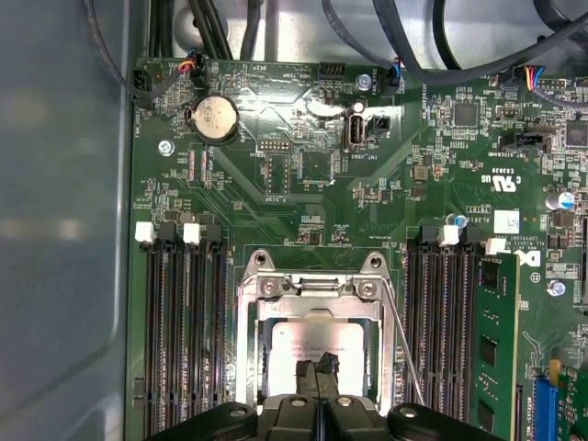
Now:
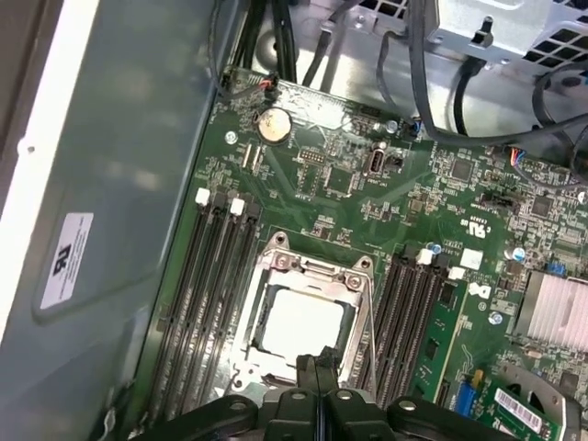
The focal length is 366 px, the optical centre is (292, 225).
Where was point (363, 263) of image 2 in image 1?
[372, 262]
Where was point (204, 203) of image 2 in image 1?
[149, 240]
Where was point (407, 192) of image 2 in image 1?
[405, 159]
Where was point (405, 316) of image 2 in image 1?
[442, 315]
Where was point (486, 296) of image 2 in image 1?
[537, 263]
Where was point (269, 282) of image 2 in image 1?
[260, 318]
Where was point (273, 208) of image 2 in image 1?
[241, 222]
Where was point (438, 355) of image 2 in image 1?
[500, 358]
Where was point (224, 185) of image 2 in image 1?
[173, 209]
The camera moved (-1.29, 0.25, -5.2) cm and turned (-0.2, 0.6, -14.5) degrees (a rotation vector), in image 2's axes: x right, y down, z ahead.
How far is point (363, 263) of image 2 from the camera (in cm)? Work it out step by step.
Match in image 1: (372, 262)
Lens distortion: small
Corrected for the turn = (372, 262) rotated by (0.2, -0.6, 14.5) degrees = (356, 279)
Disparity in y = 279 − 263 = 16 px
Pixels from centre = 279 − 225 = 54 px
Depth = (focal length × move down − pixels from centre × move ahead) ÷ disparity = (366 × 0.25 − 54 × (-5.2)) ÷ 16 = (91.5 − (-280.8)) ÷ 16 = 372.3 ÷ 16 = 23.3 cm
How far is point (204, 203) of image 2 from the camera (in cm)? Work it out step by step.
Match in image 1: (149, 240)
Lens distortion: small
Corrected for the turn = (149, 240) rotated by (0.2, -0.6, 14.5) degrees = (146, 202)
Disparity in x = 146 − 204 = -58 px
Pixels from centre = 146 − 292 = -146 px
Depth = (focal length × move right − pixels from centre × move ahead) ÷ disparity = (366 × (-1.29) − (-146) × (-5.2)) ÷ (-58) = (-472.14 − 759.2) ÷ (-58) = -1231.34 ÷ (-58) = 21.2 cm
